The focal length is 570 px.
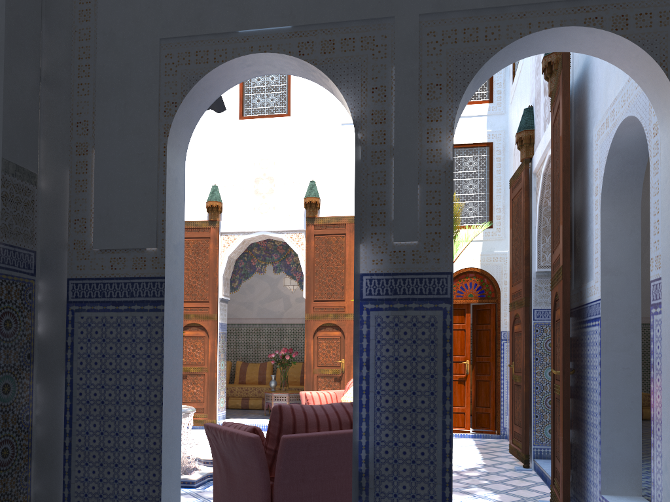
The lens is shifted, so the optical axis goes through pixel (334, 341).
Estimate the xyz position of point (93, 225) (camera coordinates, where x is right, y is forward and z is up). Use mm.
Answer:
(-909, 2155, 435)

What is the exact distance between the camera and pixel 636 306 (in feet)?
8.88

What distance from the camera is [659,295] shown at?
79.1 inches

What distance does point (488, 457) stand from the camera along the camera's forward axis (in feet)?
16.8

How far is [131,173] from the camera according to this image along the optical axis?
7.00 feet

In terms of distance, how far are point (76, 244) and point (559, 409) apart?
8.52ft

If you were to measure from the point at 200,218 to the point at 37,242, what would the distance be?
4.97m

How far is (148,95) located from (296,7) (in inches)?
24.7

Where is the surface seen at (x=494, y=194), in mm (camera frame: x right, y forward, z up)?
(1788, 6407, 1645)

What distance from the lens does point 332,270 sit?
6.65 metres

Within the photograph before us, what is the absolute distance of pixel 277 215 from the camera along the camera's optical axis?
6845mm

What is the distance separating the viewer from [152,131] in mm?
2122

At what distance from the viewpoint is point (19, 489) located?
2.12 m

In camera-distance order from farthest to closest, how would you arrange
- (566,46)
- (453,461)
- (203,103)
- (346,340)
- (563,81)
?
1. (346,340)
2. (453,461)
3. (563,81)
4. (203,103)
5. (566,46)

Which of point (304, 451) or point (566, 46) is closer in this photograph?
point (566, 46)

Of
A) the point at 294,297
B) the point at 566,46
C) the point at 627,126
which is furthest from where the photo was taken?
the point at 294,297

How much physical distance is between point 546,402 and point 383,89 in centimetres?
330

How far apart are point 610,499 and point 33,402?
2495 mm

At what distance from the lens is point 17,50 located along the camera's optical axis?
2097mm

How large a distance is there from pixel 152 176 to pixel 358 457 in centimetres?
127

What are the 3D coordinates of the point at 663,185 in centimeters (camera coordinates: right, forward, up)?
(103, 180, 49)

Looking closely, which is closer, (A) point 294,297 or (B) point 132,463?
(B) point 132,463

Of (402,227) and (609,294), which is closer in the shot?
(402,227)
